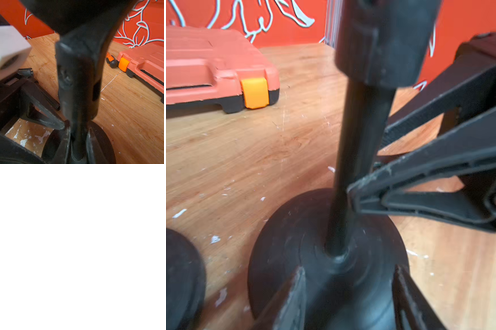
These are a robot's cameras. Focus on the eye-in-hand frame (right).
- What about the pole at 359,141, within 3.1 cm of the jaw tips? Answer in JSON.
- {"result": false}
